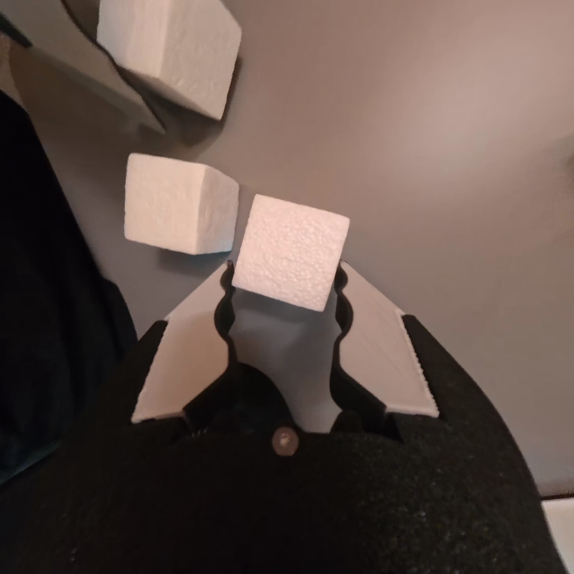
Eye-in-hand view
The surface at (130, 79) appears at a camera distance of 13.5 centimeters.
Ranking the surface at (243, 445) and the surface at (187, 264) by depth, the farther comes out as the surface at (187, 264).
The surface at (85, 70) has a depth from the camera of 11.5 centimeters.
The distance of the surface at (243, 445) from the surface at (297, 410) is about 16.2 centimeters.
Comparing how far the surface at (382, 107) and the surface at (297, 410) are from the camera, the nearer is the surface at (382, 107).
The surface at (433, 410) lies at roughly 6.2 centimeters from the camera.
The segment joining the surface at (382, 107) and the surface at (85, 70) has a length of 15.7 centimeters.
